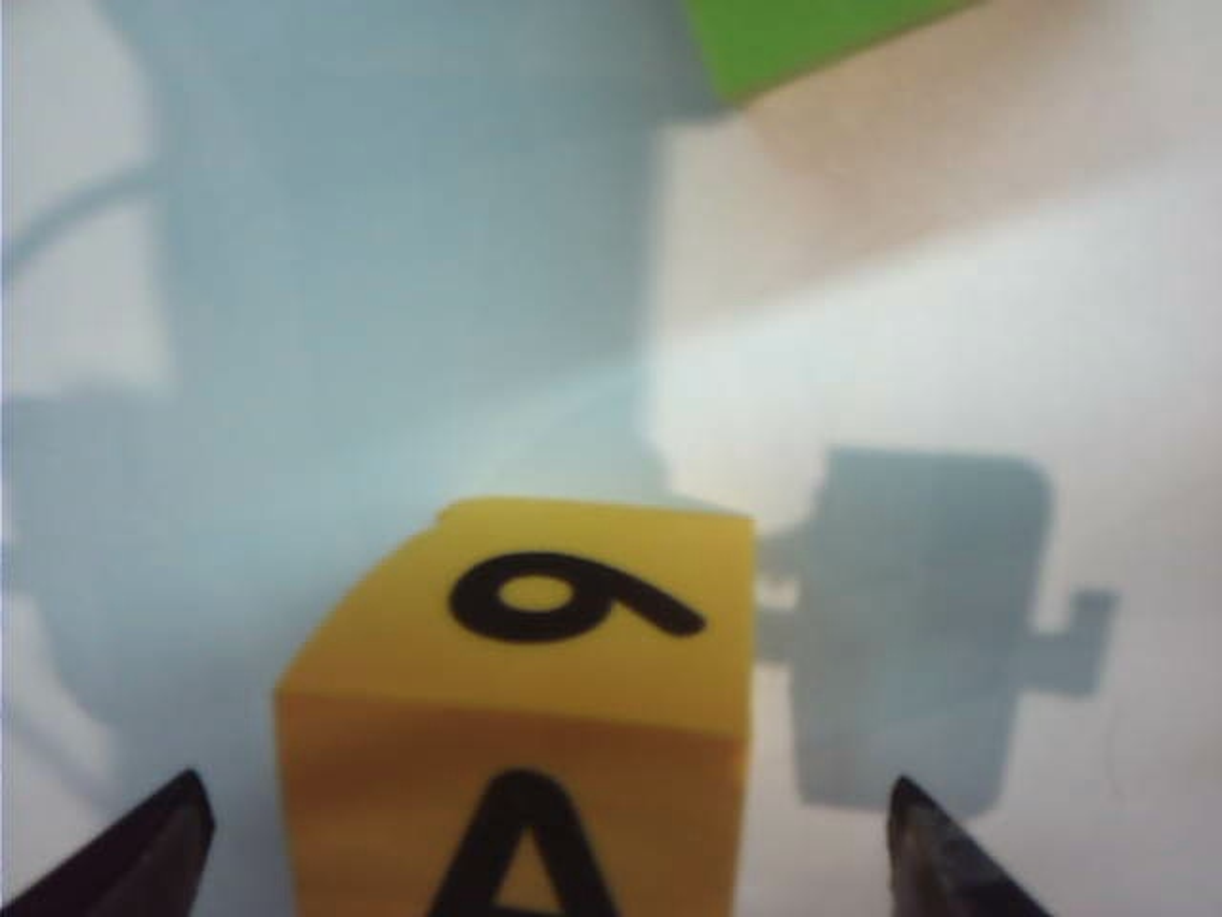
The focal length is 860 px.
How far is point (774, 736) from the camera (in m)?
0.144
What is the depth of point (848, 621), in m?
0.134
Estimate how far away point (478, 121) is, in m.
0.115
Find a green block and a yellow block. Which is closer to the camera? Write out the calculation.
Green block: at (802, 39), depth ≈ 6.1 cm
Yellow block: at (518, 709), depth ≈ 8.5 cm
Depths: 6.1 < 8.5
Answer: green block
